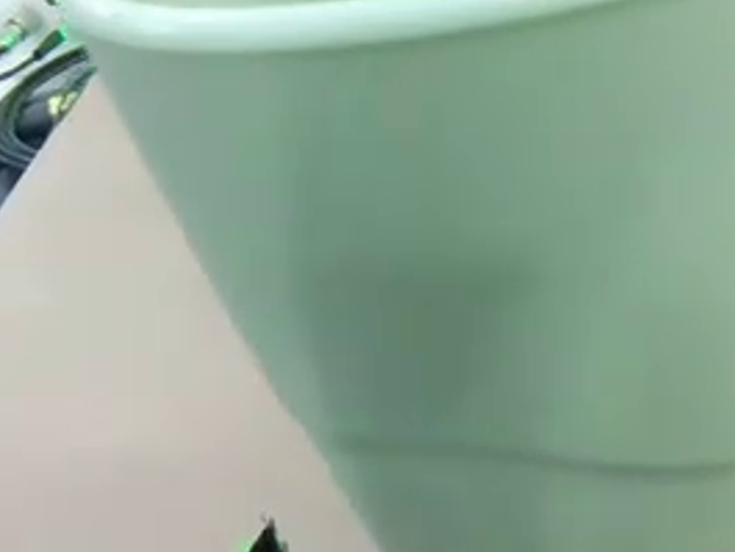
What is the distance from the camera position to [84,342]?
317 mm

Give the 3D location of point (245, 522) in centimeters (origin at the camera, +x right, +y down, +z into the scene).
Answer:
(-3.1, 6.0, 24.1)

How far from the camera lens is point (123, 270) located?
0.342 meters

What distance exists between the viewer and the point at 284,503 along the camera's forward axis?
0.242 meters

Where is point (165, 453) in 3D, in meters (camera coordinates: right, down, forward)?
(-0.056, 0.048, 0.267)

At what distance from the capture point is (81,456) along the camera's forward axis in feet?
0.903

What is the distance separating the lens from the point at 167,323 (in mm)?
311

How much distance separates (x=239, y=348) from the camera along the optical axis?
0.292m

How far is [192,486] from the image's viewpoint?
25.5 cm

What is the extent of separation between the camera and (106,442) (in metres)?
0.277

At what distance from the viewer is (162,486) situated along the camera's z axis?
0.258 m
